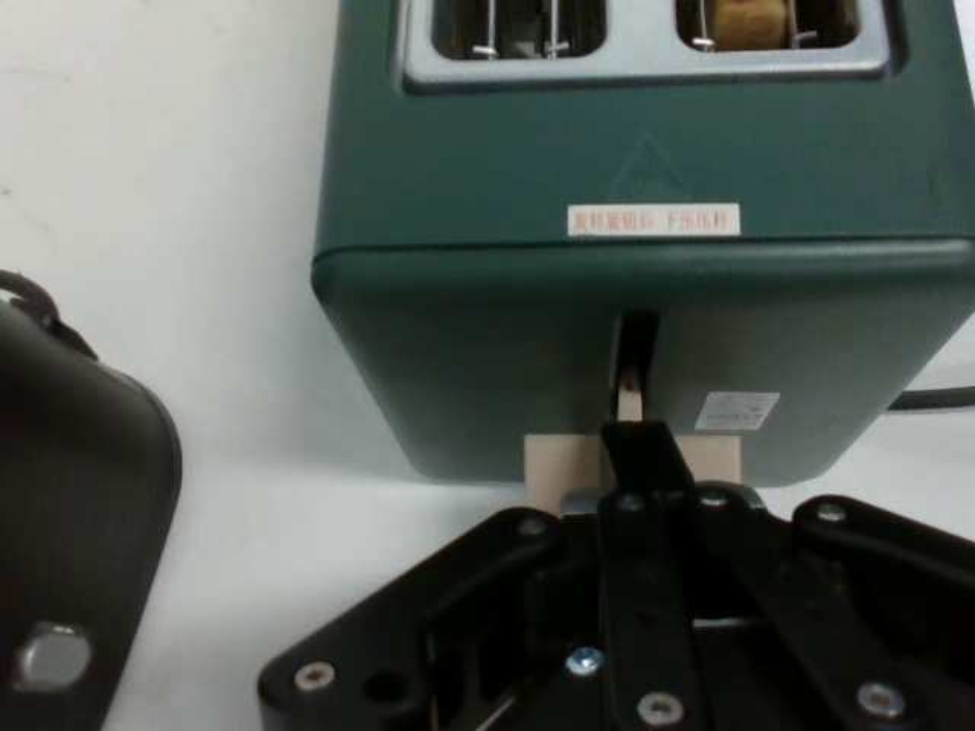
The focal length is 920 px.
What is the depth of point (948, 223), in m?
0.16
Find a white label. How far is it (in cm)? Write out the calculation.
Pixel: (654, 220)
Edges: (567, 220), (739, 220)
Apparent size = 739 - 567 = 172 px
Actual size ≈ 3.0 cm
Depth = focal length · actual size / apparent size = 920 · 3.0 / 172 = 16.0 cm
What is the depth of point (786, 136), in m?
0.17
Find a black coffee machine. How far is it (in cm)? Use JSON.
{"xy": [69, 501], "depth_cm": 25.7}
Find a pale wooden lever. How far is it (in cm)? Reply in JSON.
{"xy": [629, 401], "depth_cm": 20.5}
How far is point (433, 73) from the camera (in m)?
0.18
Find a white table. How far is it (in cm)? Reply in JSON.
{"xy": [166, 183], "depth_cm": 36.8}
